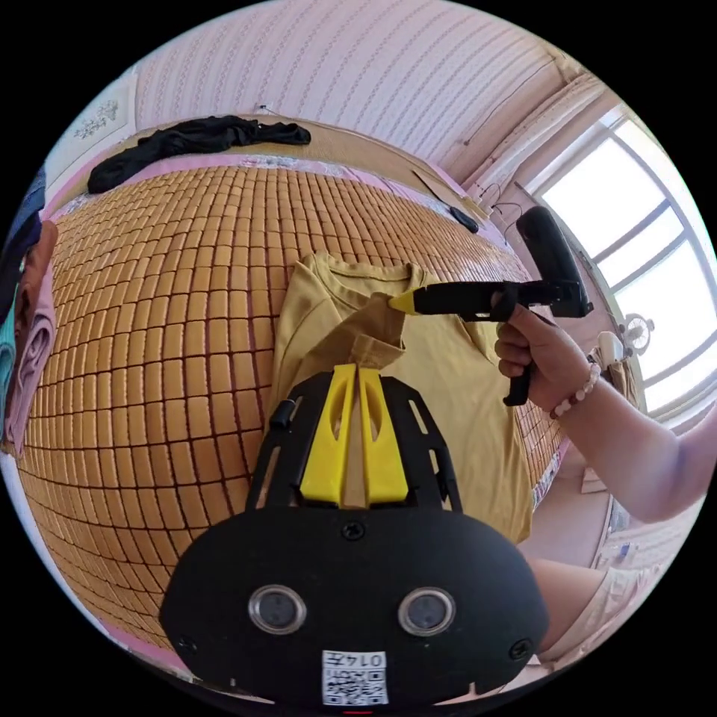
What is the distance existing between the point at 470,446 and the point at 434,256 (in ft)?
1.342

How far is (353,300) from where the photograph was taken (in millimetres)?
276

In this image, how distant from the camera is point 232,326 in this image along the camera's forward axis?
0.658 feet

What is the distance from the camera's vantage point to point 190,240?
0.674 ft

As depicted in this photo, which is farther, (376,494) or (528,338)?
(528,338)

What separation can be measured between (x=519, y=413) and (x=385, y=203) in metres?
0.601

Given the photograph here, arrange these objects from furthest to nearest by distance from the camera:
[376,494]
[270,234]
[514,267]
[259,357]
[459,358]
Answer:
[514,267] > [459,358] > [270,234] > [259,357] > [376,494]

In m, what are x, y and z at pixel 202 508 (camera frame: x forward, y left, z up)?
(0.127, 0.140, -0.127)

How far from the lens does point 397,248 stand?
0.380m

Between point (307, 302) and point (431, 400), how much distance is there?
0.675 feet

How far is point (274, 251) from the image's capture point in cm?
25.9

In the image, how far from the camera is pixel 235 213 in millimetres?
253

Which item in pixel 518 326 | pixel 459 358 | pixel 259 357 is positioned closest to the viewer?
pixel 518 326

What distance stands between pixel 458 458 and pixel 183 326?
379mm

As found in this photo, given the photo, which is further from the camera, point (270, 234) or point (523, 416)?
point (523, 416)

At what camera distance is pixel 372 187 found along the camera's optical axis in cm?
47.4

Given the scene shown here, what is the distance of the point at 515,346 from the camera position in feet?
0.528

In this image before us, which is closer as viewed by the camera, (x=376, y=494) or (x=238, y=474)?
(x=376, y=494)

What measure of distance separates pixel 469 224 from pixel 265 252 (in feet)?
2.764

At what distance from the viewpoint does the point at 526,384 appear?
0.168 meters

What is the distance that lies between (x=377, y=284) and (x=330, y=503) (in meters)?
0.309

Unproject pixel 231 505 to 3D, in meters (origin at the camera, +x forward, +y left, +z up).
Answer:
(0.141, 0.114, -0.124)

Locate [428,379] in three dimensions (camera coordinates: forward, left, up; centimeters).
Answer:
(28.7, -9.6, -2.0)
